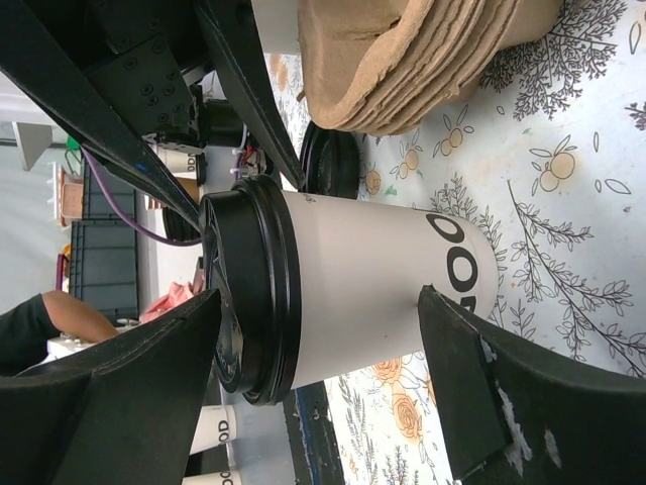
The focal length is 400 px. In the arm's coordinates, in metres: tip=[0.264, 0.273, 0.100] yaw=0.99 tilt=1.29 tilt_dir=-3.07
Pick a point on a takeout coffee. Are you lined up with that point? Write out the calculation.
Takeout coffee: at (373, 293)
Going straight down, the gripper lands at: (487, 287)
Offset right in the picture ≈ 0.015 m (measured in the arm's xy plane; from this camera angle, the point appears left of the landing spot)
Offset up in the picture ≈ 0.003 m
Picture right, in the arm's axes = (cos(yaw), sin(yaw)) = (cos(0.99), sin(0.99)) = (0.549, 0.836)
Picture up, in the arm's axes = (-sin(yaw), cos(yaw)) = (-0.836, 0.549)
Move = offset right * picture right + offset up * picture up = 0.015 * (0.549, 0.836) + 0.003 * (-0.836, 0.549) = (0.006, 0.014) m
New position = tip + move = (0.264, 0.273) + (0.006, 0.014) = (0.270, 0.287) m
Length of the move = sqrt(0.006^2 + 0.014^2) = 0.015 m
Lined up (within 0.02 m)? 0.015 < 0.02, so yes
